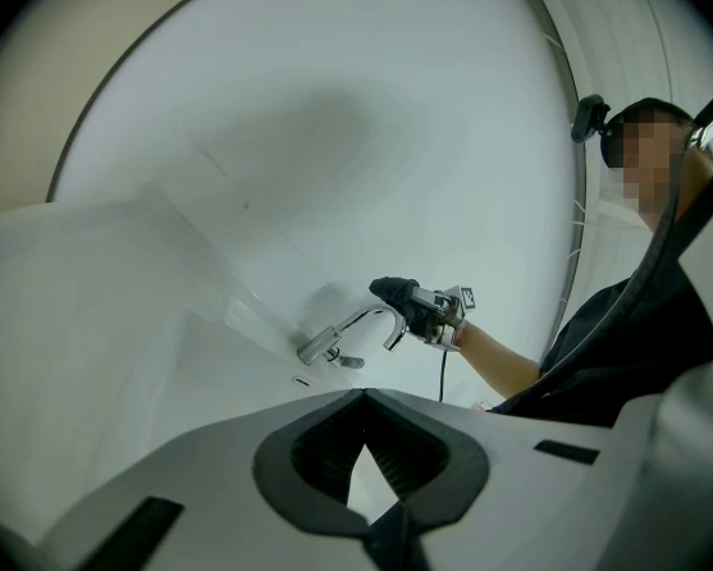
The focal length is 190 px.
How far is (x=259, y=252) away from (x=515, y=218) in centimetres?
98.8

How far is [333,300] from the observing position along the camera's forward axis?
523 millimetres

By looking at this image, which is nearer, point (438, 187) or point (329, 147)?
point (329, 147)

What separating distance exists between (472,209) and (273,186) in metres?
0.604

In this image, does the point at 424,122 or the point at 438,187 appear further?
the point at 438,187

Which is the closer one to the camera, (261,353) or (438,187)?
(261,353)

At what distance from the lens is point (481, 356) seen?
15.11 inches

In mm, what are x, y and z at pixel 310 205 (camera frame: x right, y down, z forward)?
(-101, -176, 403)

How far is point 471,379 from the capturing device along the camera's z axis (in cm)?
113.4

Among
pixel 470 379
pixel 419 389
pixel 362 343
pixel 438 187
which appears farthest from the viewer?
pixel 470 379

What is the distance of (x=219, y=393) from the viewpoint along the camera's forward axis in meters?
0.301

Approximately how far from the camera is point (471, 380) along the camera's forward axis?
1.143 metres

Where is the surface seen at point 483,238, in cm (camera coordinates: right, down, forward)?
(48.1, -18.3, 64.7)

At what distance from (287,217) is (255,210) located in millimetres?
68

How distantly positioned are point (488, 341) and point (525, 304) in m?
1.074

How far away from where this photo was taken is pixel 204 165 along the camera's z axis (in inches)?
11.21

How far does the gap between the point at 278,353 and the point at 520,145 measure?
3.706ft

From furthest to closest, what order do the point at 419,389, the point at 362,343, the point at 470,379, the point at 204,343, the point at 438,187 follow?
the point at 470,379
the point at 419,389
the point at 362,343
the point at 438,187
the point at 204,343

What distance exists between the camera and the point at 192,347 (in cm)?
26.3

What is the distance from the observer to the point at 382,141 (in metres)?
0.392

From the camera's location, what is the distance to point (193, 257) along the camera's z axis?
0.316 metres

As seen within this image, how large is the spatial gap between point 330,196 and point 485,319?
0.950 metres

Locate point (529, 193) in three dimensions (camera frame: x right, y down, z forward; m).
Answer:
(0.803, -0.442, 0.672)
